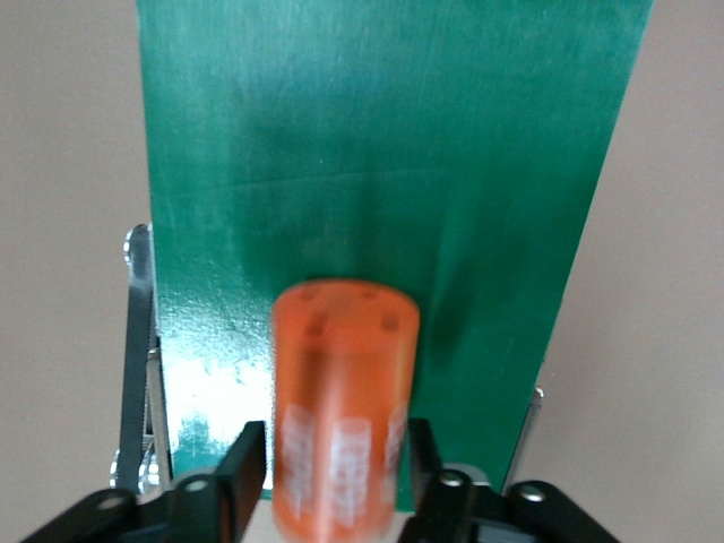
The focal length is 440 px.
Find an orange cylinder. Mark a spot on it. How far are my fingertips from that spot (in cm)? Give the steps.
Where the fingertips would meet: pixel (338, 442), depth ≈ 16.4 cm
Orange cylinder: pixel (345, 334), depth ≈ 12.1 cm
Forward = object depth − fingertip depth = 12.1 − 16.4 = -4.3 cm
Right of the fingertips ≈ 0.5 cm
Down from the fingertips ≈ -4.6 cm
Straight-line distance = √(forward² + right² + down²) = √((-4.3)² + 0.5² + (-4.6)²) = 6.3 cm
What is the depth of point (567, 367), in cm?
25.3
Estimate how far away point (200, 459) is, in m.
0.195
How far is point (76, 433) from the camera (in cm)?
27.7
